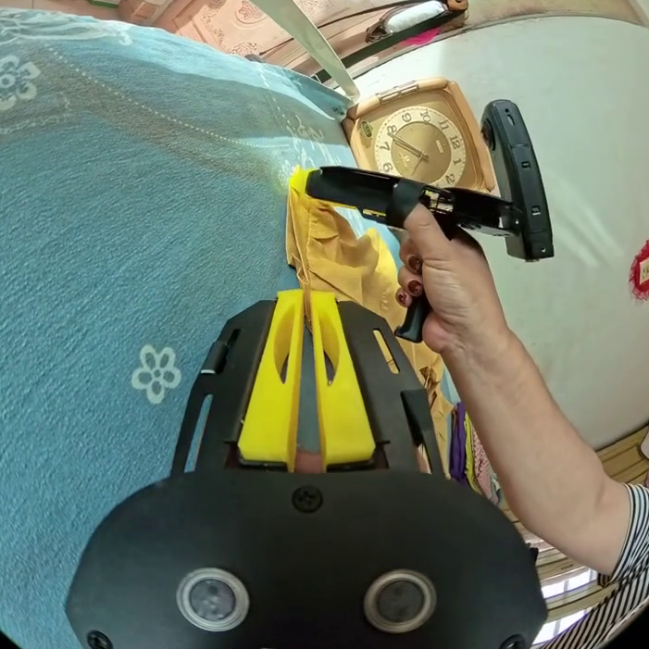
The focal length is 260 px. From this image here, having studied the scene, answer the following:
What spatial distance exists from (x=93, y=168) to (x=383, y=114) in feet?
2.46

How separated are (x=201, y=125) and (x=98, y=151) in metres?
0.11

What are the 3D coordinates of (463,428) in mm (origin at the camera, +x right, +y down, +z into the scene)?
(591, 447, 974)

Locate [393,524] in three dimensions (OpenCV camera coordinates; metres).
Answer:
(0.015, 0.043, 0.045)

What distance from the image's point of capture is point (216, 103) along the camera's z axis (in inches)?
7.23

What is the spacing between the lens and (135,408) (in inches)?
3.66

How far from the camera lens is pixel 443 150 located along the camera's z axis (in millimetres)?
611

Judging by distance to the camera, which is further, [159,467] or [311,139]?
[311,139]

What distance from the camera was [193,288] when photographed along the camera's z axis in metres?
0.14

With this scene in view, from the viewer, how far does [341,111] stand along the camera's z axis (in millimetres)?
554

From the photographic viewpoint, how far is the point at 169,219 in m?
0.13

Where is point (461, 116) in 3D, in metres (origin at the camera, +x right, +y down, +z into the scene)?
(0.409, -0.584, 0.532)

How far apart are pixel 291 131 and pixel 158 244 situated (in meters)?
0.31

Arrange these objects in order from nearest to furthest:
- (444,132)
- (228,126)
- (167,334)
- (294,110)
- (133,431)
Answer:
(133,431) → (167,334) → (228,126) → (294,110) → (444,132)

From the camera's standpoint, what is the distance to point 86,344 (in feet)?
0.26

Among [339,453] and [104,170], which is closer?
[339,453]

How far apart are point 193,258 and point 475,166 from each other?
0.83m

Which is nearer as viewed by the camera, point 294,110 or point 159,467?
point 159,467

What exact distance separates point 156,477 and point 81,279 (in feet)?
0.31

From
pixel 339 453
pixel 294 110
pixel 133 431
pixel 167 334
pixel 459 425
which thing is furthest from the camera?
pixel 459 425

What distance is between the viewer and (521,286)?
0.82 m

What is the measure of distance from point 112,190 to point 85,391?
0.10 m

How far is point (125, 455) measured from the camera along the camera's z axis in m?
0.08
